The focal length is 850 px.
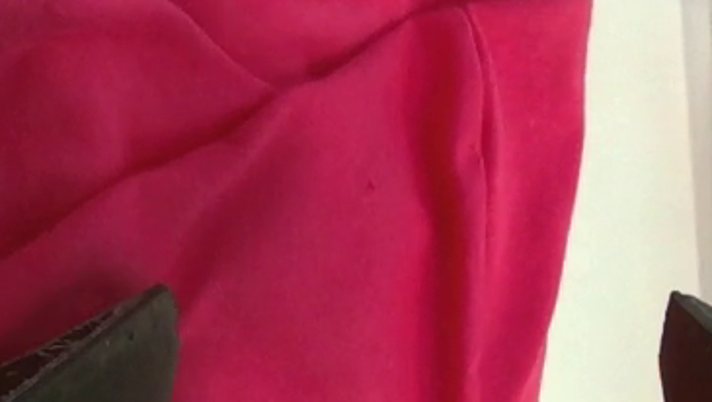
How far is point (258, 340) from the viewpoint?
168 millimetres

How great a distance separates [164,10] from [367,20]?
61 mm

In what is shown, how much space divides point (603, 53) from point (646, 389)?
0.473ft

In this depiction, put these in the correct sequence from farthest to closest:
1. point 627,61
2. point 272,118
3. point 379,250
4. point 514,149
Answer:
point 627,61
point 514,149
point 379,250
point 272,118

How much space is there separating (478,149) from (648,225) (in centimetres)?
17.7

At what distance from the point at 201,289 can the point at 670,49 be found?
30.1 centimetres

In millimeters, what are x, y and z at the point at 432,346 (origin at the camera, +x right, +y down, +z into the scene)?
(19, 36, 205)

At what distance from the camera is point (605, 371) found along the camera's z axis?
1.047 feet

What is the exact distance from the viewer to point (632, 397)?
0.34m

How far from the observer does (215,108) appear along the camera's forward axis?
165 mm

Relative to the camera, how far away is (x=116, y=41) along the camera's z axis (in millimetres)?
148

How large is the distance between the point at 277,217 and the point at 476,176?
6.0cm

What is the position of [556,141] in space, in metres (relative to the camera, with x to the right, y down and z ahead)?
(0.058, -0.017, 0.238)

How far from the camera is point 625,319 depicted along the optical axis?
0.34m

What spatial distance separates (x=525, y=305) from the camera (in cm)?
23.0

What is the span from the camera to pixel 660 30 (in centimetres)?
37.7

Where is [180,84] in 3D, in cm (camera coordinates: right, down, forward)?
(-3.2, -2.1, 15.9)

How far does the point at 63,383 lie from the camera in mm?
104

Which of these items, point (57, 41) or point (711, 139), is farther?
point (711, 139)

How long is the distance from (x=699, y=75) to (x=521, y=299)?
25.2cm

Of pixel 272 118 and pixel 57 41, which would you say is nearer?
pixel 57 41

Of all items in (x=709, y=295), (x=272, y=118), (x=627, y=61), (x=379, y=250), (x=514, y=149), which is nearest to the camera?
(x=272, y=118)

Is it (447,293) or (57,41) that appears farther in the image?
(447,293)
